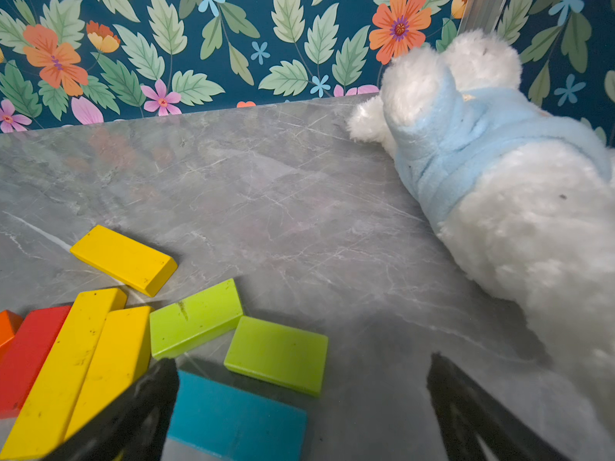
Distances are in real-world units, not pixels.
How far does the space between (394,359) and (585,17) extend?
1.173 feet

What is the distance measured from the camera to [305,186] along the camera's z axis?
27.9cm

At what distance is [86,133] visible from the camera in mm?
373

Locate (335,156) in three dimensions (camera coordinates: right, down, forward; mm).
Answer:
(34, -85, 318)

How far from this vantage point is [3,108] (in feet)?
1.159

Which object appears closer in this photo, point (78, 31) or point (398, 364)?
point (398, 364)

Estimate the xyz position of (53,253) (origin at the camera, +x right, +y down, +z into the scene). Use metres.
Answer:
(-0.237, 0.020, 0.226)

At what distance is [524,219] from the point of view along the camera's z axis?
0.403 ft

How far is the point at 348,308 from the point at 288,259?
0.061m

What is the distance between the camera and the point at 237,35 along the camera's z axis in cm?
32.7

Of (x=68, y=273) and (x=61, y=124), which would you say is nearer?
(x=68, y=273)

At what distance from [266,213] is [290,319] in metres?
0.106

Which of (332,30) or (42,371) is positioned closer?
(42,371)

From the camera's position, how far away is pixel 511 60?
0.183 m

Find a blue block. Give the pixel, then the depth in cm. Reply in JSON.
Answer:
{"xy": [234, 419], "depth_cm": 14.1}

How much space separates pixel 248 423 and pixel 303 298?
82 mm

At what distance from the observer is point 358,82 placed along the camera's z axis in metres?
0.381

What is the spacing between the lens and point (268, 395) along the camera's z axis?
16.0 centimetres
